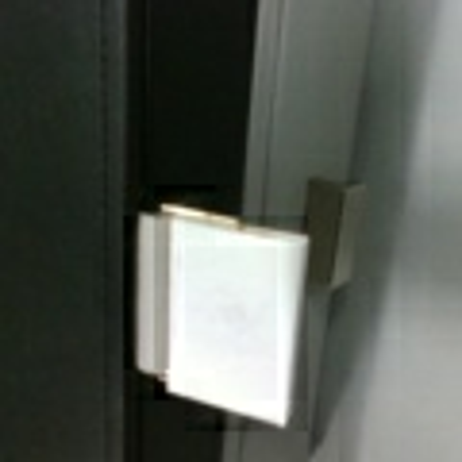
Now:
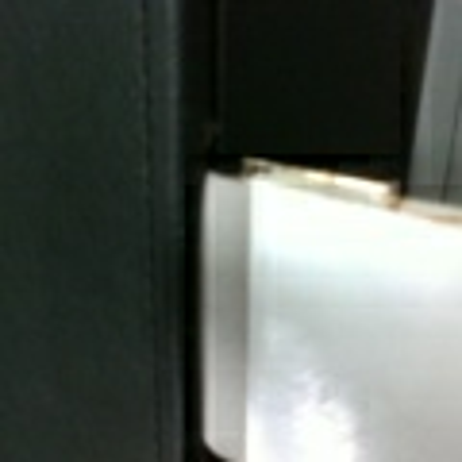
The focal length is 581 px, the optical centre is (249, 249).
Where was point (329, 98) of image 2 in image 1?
[198, 168]
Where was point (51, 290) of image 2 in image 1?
[7, 292]
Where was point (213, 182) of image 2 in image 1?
[144, 218]
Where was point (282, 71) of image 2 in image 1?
[175, 156]
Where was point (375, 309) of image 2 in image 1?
[234, 276]
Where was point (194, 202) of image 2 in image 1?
[132, 229]
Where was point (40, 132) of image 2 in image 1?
[5, 186]
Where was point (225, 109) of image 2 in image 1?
[147, 179]
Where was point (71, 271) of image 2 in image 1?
[30, 276]
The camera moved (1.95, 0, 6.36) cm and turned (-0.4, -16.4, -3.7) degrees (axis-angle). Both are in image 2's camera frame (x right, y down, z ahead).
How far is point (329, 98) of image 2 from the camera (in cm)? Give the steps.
Same point in image 1: (198, 168)
Lens distortion: small
Without the rotation = (198, 168) rotated by (0.4, 16.4, 3.7) degrees = (372, 165)
Parallax in y = 165 - 98 = 67 px
Pixels from centre = 165 - 249 = -84 px
Depth = (focal length * move down - pixels from centre * move ahead) / parallax = (581 * 0 - (-84) * 6.36) / 67 = (0 - (-534.24)) / 67 = 534.24 / 67 = 8.0 cm
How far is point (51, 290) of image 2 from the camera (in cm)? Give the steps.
Same point in image 1: (7, 292)
Lens distortion: small
Without the rotation = (7, 292) rotated by (0.4, 16.4, 3.7) degrees = (184, 276)
Parallax in x = 184 - 51 = 133 px
Pixels from centre = 184 - 249 = -65 px
Depth = (focal length * move right - pixels from centre * move ahead) / parallax = (581 * 1.95 - (-65) * 6.36) / 133 = (1132.95 - (-413.4)) / 133 = 1546.35 / 133 = 11.6 cm
